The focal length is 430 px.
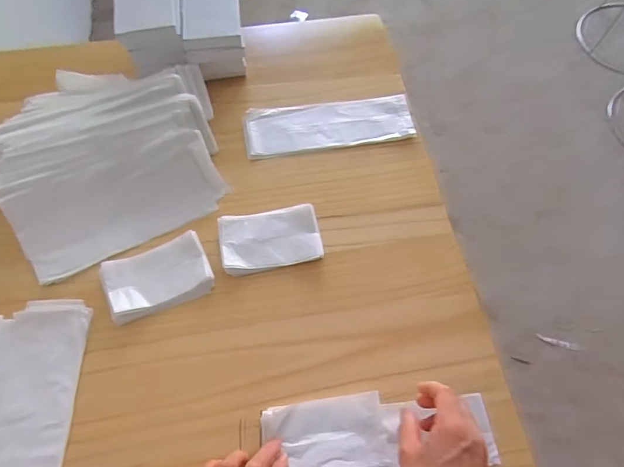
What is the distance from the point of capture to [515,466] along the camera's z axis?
0.453 metres

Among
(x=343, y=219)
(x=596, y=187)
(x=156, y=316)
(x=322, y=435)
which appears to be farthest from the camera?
(x=596, y=187)

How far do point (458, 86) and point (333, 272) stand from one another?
38.85 inches

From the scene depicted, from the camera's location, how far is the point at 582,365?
934 millimetres

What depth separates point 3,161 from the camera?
0.540 meters

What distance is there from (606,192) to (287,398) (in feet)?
3.563

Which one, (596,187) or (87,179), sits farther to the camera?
(596,187)

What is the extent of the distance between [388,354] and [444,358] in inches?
2.50

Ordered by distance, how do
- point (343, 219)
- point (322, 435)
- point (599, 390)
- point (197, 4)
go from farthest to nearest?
point (599, 390)
point (197, 4)
point (343, 219)
point (322, 435)

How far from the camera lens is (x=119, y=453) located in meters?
0.459

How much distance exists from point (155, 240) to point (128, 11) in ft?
1.103

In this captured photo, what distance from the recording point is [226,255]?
54.6cm

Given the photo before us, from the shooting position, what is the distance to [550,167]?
48.12 inches

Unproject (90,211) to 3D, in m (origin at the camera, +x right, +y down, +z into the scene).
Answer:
(-0.290, -0.028, 0.555)

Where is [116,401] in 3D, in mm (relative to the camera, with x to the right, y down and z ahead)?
(-224, 193, 477)

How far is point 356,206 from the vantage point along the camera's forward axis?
1.936ft

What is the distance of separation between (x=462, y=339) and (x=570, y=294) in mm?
602

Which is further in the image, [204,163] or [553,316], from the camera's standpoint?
[553,316]

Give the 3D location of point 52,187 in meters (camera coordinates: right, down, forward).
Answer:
(-0.334, -0.059, 0.546)

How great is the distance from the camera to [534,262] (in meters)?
1.032

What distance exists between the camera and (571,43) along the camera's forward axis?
1.416 m

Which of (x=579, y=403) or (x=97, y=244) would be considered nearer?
(x=97, y=244)

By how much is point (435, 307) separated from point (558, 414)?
0.633m
